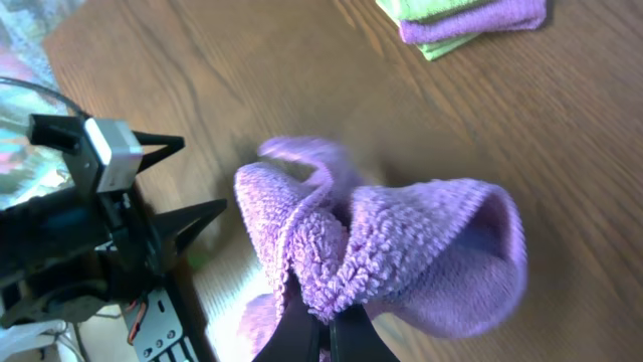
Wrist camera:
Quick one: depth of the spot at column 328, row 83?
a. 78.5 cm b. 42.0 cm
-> b
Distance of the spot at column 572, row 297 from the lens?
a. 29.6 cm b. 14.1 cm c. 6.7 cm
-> a
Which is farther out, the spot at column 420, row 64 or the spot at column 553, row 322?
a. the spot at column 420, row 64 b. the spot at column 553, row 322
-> a
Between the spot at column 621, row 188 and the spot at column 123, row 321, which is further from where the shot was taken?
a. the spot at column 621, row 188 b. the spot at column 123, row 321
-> b
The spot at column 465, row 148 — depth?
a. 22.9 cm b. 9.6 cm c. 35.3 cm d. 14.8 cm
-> c
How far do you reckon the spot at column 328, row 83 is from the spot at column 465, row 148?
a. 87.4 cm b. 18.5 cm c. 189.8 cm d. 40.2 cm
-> b
